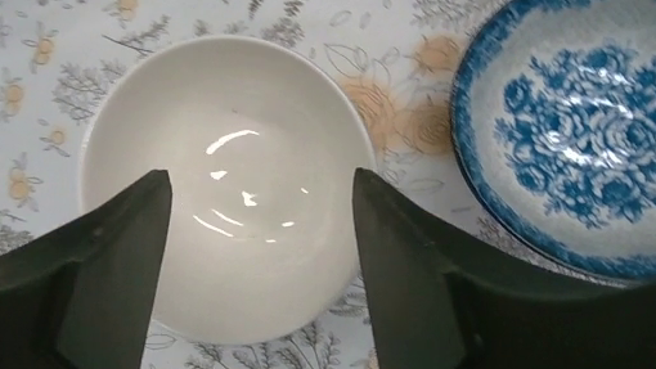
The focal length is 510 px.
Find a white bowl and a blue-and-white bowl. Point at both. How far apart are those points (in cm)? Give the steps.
White bowl: at (257, 136), depth ≈ 22.9 cm
Blue-and-white bowl: at (564, 111), depth ≈ 22.7 cm
Offset in the image plane ≈ 13.9 cm
Depth offset = 22.9 - 22.7 = 0.2 cm
Distance = √(offset in the image plane² + depth offset²) = √(13.9² + 0.2²) = 13.9 cm
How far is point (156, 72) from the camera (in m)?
0.202
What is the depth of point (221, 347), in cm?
28.1
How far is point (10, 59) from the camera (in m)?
0.320
